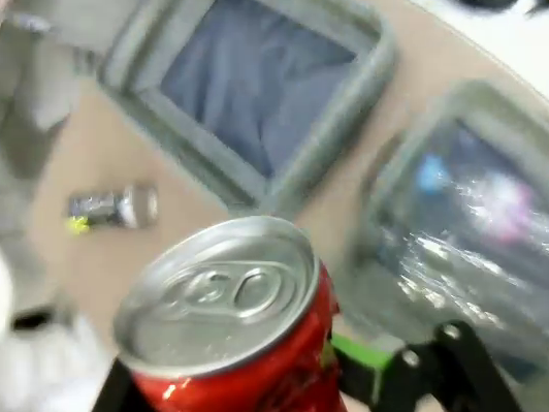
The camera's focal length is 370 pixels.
**Question:** Depth of pixel x=52, y=100 from the viewer in centimeters? Leave out the unit.
**Answer:** 153.8

**Question:** Is it more than 80 centimetres from the camera to pixel x=330, y=52?
**Answer:** No

**Question:** Nearer to camera: pixel x=11, y=281, or pixel x=384, y=207?
**Answer:** pixel x=384, y=207

**Question:** depth from camera for pixel x=307, y=69
[centimeters] Leave out the unit.
**Answer:** 38.2

**Question:** the depth at pixel x=116, y=155 in centimeters? Leave out the unit.
**Answer:** 49.2

**Question:** Report the point-to-point distance between pixel x=330, y=52 and pixel x=105, y=312. [centimeters] Leave out the unit.
**Answer:** 46.9

**Question:** Give the 3D distance separating pixel x=384, y=207 and pixel x=52, y=100. [centimeters] Leave out the unit.
**Answer:** 176.9

